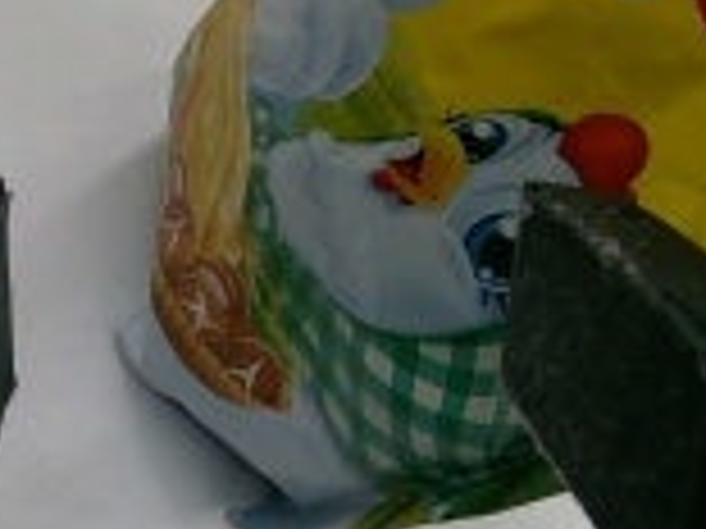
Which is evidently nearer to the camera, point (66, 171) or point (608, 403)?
point (608, 403)

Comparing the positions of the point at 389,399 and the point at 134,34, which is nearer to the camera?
the point at 389,399

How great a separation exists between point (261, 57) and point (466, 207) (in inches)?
1.66

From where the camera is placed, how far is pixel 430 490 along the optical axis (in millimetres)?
143

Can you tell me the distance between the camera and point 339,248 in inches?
5.59

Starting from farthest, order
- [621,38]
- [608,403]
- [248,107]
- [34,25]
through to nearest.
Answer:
[34,25] > [248,107] > [621,38] > [608,403]

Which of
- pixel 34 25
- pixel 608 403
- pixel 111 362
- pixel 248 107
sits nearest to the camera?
pixel 608 403

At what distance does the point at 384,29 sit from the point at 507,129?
0.073 ft

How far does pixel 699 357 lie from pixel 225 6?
0.369ft

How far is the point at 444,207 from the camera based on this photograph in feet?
0.44

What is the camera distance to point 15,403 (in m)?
0.17

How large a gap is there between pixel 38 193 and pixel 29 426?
4.8cm

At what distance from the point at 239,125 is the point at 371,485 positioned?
0.192ft

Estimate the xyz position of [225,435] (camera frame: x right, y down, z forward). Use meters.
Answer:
(-0.022, 0.029, 0.170)

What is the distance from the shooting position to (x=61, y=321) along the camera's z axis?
180 mm

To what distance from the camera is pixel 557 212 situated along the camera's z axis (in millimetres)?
98

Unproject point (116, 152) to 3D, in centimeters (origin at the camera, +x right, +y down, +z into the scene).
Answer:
(-5.0, -2.3, 20.3)

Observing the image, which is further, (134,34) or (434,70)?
(134,34)

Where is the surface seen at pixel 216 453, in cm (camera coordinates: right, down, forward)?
(-2.6, 3.5, 18.5)

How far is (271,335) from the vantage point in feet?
0.51

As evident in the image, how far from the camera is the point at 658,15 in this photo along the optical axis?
12.0 cm

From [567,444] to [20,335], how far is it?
0.11 meters

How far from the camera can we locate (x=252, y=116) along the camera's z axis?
152 mm
